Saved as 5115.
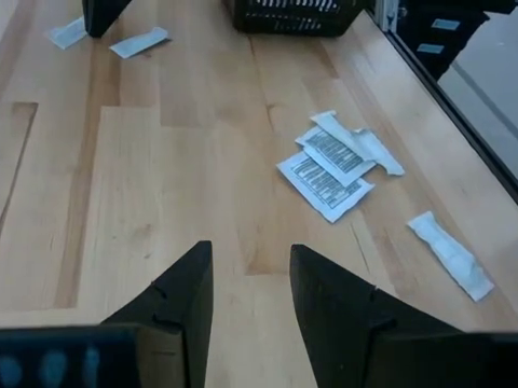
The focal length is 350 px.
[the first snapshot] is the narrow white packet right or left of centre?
Right
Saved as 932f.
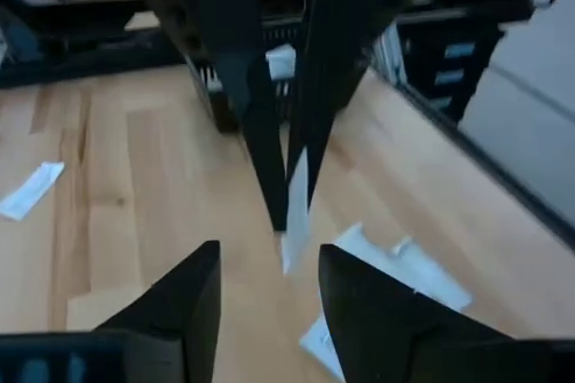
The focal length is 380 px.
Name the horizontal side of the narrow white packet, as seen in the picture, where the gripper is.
Right
